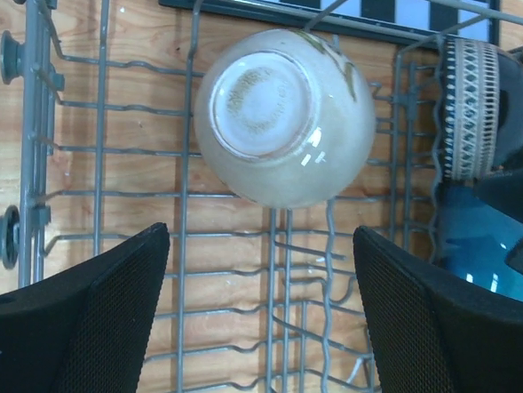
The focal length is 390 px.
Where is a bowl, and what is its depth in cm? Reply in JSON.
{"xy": [283, 104], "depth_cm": 20.0}
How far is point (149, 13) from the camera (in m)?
0.270
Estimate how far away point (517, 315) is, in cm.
6.2
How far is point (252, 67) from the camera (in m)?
0.204
